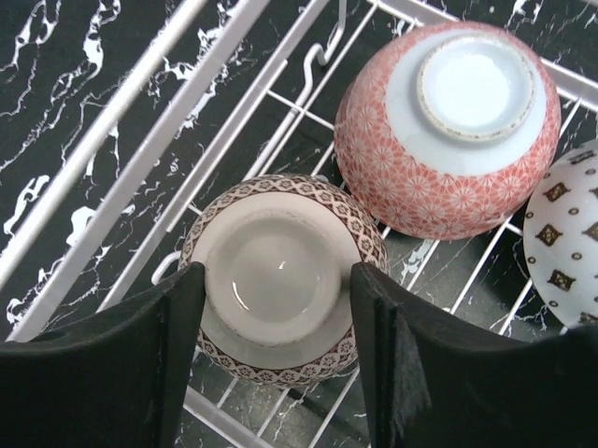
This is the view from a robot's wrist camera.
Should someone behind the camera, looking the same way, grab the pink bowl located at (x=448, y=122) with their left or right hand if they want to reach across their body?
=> left
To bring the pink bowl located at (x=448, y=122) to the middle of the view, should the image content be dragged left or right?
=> left
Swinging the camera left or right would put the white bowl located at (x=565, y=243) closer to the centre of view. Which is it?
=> right
